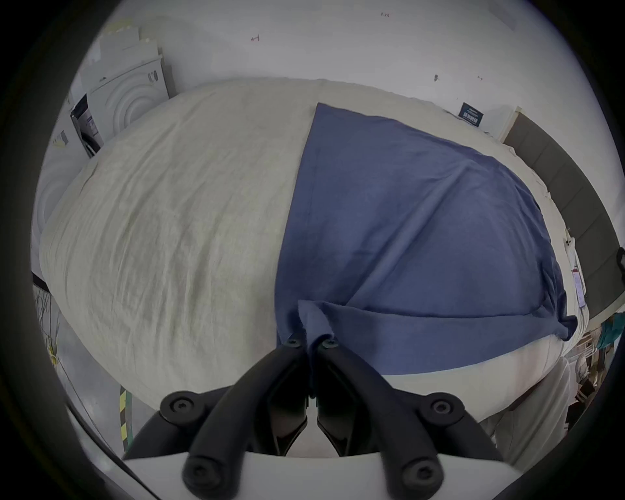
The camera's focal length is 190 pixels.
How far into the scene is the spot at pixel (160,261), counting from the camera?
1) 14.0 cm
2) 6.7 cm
1
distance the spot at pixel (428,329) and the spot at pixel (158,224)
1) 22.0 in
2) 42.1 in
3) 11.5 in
3
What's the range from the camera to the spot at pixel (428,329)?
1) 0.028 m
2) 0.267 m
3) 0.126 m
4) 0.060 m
3
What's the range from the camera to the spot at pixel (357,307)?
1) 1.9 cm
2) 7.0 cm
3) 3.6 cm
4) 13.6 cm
4
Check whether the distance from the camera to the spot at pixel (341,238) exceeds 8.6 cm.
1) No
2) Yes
2
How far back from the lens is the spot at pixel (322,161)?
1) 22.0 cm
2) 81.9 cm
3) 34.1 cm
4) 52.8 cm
1
